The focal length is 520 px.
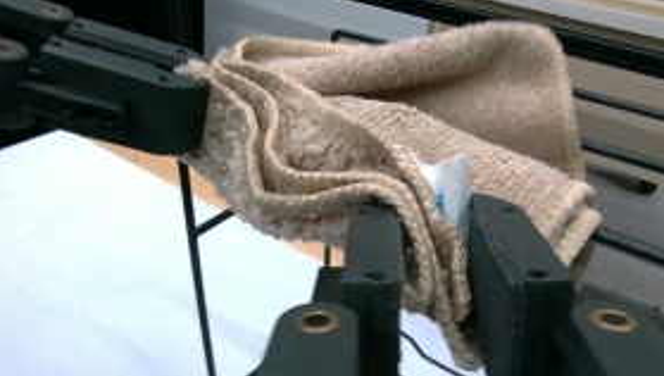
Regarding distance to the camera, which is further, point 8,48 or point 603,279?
point 603,279

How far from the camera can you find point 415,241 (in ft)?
0.310

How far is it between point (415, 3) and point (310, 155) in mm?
1024

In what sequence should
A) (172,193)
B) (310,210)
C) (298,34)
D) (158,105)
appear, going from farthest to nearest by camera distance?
(298,34) → (172,193) → (158,105) → (310,210)

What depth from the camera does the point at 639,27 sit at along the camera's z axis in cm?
107.0

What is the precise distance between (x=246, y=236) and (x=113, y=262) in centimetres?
12.6

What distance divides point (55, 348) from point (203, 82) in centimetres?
36.0

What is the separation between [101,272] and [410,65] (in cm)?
43.2

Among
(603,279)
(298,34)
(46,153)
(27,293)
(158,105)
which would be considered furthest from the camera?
(298,34)

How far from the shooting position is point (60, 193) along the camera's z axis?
1.978 feet

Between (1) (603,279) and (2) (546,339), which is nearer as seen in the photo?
(2) (546,339)

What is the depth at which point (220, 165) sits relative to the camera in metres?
0.151

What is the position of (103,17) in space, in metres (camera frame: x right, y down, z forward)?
(-0.636, -0.478, 1.541)

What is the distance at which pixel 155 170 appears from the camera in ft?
2.197

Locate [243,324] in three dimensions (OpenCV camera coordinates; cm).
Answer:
(-7.3, 11.7, 44.5)

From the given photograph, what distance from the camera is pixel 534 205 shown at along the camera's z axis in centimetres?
11.3

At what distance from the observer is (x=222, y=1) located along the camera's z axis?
1757mm

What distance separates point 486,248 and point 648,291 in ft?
5.032

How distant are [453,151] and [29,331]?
0.430 metres

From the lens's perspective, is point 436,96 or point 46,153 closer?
point 436,96

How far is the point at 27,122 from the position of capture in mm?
143

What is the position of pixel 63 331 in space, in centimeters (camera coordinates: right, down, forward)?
(-21.6, 11.7, 43.7)

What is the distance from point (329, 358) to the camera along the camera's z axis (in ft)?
0.200
